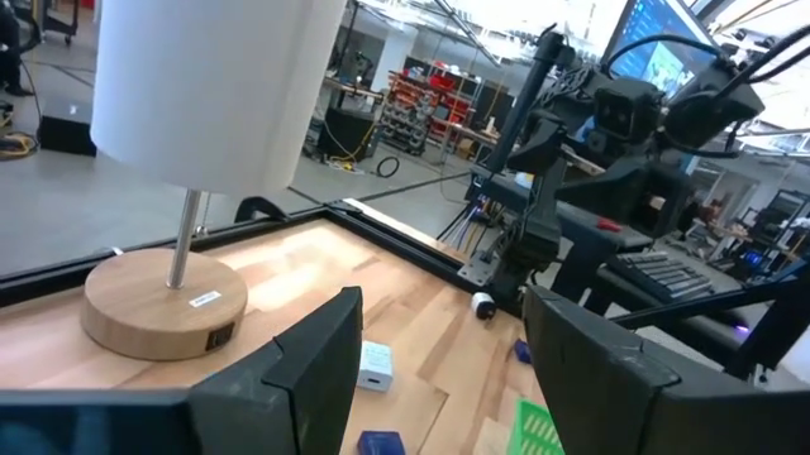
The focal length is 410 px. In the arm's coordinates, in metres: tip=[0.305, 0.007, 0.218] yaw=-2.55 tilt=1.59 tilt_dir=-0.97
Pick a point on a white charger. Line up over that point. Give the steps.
White charger: at (375, 378)
Where the gripper would land: below the picture
Error right in the picture ≈ 0.034 m
Error up in the picture ≈ 0.242 m
Picture right, in the arm's axes = (cos(yaw), sin(yaw)) = (cos(-2.55), sin(-2.55)) = (-0.830, -0.558)
Picture up, in the arm's axes = (-sin(yaw), cos(yaw)) = (0.558, -0.830)
Move = error right × picture right + error up × picture up = 0.034 × (-0.830, -0.558) + 0.242 × (0.558, -0.830) = (0.107, -0.220) m
Goal = tip + move = (0.305, 0.007) + (0.107, -0.220) = (0.412, -0.213) m
Length of the move = √(0.107² + (-0.220)²) = 0.245 m
Lined up before moving (within 0.02 m)? 0.245 ≥ 0.02, so no
